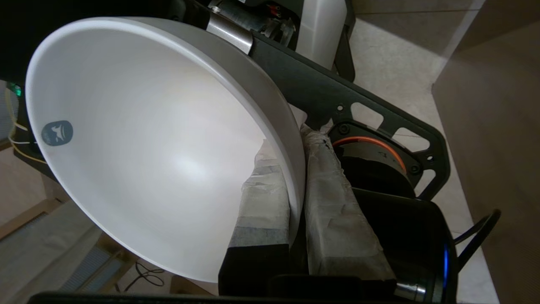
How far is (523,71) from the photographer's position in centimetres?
35.0

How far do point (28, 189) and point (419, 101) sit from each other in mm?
2077

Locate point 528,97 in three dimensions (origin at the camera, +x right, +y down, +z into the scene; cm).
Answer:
(31.2, -6.6, 32.2)

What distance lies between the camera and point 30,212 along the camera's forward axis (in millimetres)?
1549

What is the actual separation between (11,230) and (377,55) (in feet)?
6.323

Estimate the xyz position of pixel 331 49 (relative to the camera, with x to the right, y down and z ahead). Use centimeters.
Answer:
(12.5, -20.7, 55.4)

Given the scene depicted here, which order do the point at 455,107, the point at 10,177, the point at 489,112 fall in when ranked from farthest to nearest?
the point at 10,177
the point at 455,107
the point at 489,112

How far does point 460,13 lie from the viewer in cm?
61.7

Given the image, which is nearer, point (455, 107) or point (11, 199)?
point (455, 107)

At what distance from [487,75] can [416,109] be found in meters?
0.331

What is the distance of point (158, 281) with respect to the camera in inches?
61.61

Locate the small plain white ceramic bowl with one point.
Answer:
(147,143)

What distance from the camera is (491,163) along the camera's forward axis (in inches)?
13.59

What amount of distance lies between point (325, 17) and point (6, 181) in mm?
2107

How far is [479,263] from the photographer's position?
92.7 centimetres

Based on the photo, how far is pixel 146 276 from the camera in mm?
1567

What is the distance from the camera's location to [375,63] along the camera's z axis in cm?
73.9
